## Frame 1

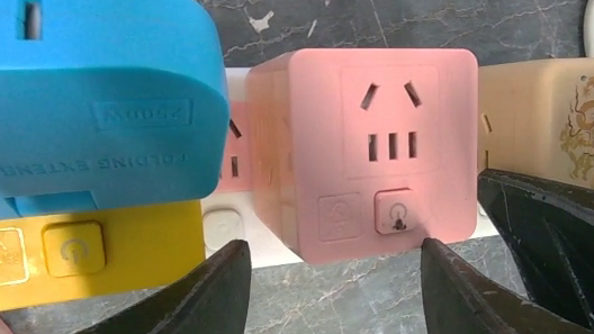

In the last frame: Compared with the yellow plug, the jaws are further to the right in the image.
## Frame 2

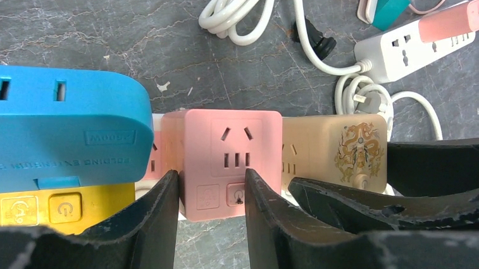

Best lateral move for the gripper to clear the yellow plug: right.
